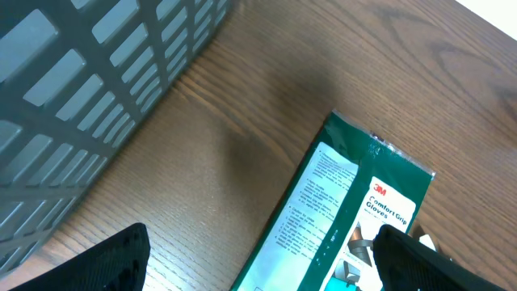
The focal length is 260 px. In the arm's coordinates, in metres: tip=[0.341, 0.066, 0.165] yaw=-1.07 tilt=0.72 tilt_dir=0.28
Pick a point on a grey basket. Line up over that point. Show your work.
Grey basket: at (95, 53)
Where the gripper would land: (225, 221)
Gap right in the image ≈ -0.071 m
Gap up in the image ≈ 0.078 m
Image right, in the arm's axes = (cos(yaw), sin(yaw)) = (cos(-1.07), sin(-1.07)) = (0.480, -0.877)
Image up, in the arm's axes = (-sin(yaw), cos(yaw)) = (0.877, 0.480)
Move = gap right × image right + gap up × image up = -0.071 × (0.480, -0.877) + 0.078 × (0.877, 0.480) = (0.034, 0.100) m
New position = tip + move = (0.341, 0.066) + (0.034, 0.100) = (0.375, 0.166) m
Distance to move = √(0.034² + 0.100²) = 0.106 m
Lined up to begin with (within 0.02 m)? 0.106 ≥ 0.02, so no
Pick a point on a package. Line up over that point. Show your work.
Package: at (358, 186)
Where the gripper would land: (225, 221)
Gap right in the image ≈ 0.139 m
Gap up in the image ≈ 0.038 m
Image right, in the arm's axes = (cos(yaw), sin(yaw)) = (cos(-1.07), sin(-1.07)) = (0.480, -0.877)
Image up, in the arm's axes = (-sin(yaw), cos(yaw)) = (0.877, 0.480)
Move = gap right × image right + gap up × image up = 0.139 × (0.480, -0.877) + 0.038 × (0.877, 0.480) = (0.100, -0.104) m
New position = tip + move = (0.341, 0.066) + (0.100, -0.104) = (0.441, -0.038) m
Distance to move = √(0.100² + (-0.104)²) = 0.144 m
Lined up to begin with (within 0.02 m)? 0.144 ≥ 0.02, so no
